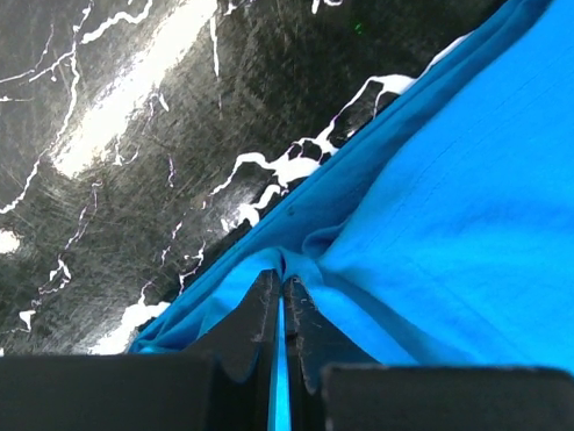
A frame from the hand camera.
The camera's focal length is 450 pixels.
How much distance separates the camera from point [311, 24]? Round it.
14 cm

What distance separates point [223, 69] from the camera? Round it.
15 cm

please estimate depth for point [359, 249]
Round it.
16 cm

